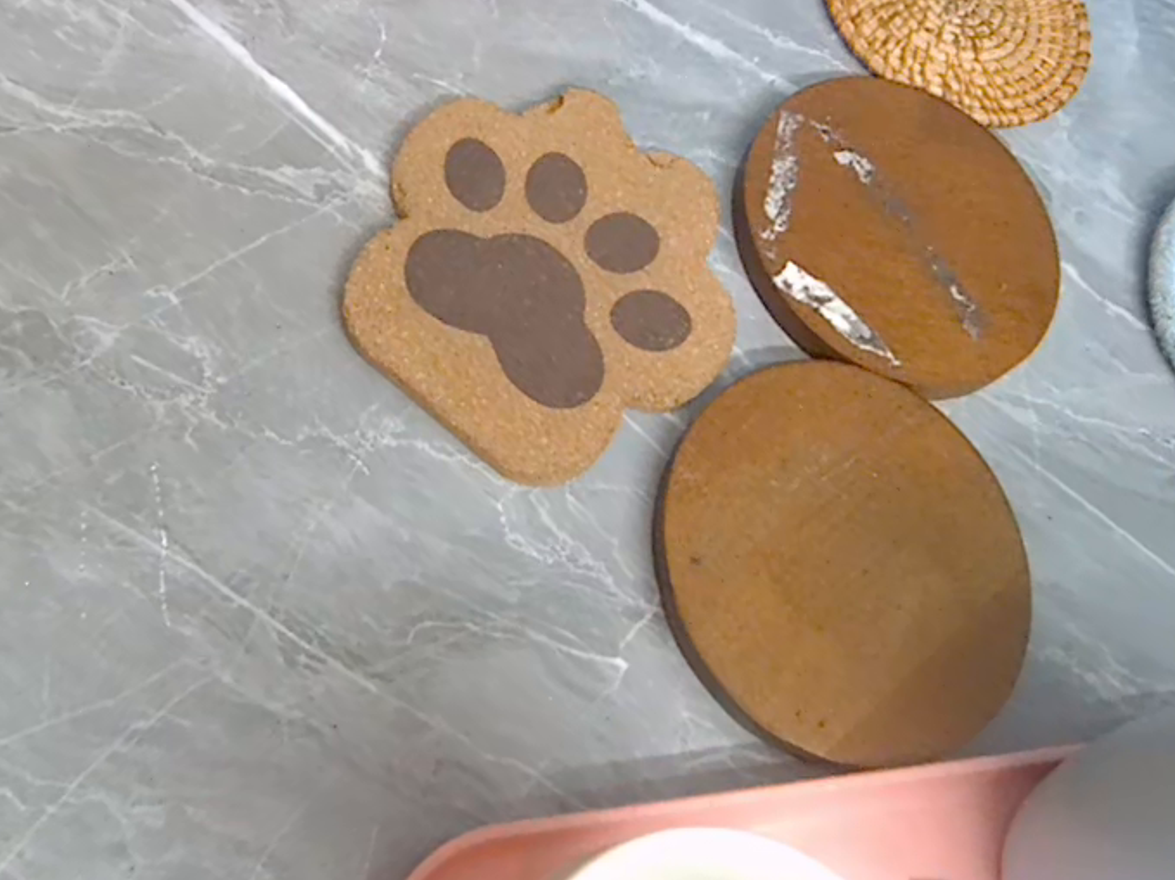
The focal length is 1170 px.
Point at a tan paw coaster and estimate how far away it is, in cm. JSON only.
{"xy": [537, 305], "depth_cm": 35.0}
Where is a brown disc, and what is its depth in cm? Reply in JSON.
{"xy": [838, 521], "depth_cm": 33.5}
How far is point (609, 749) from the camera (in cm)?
30.8
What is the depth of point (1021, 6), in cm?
44.3
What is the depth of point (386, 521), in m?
0.322
